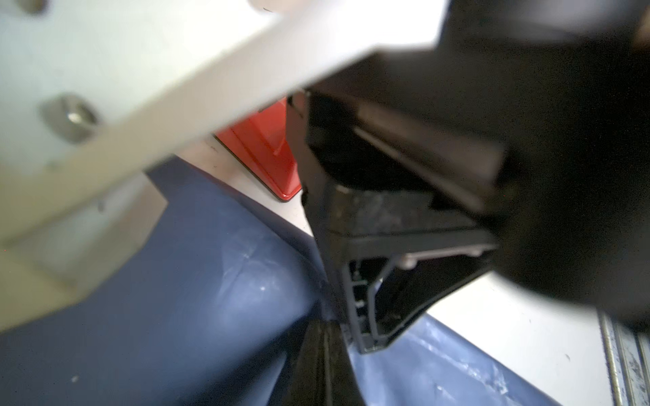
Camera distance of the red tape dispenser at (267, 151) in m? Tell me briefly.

Estimated at 0.157 m.

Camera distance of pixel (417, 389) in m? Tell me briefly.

Estimated at 0.107 m.

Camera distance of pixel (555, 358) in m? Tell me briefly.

Estimated at 0.211 m.

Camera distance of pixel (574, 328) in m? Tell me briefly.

Estimated at 0.231 m.

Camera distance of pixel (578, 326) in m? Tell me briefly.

Estimated at 0.234 m.

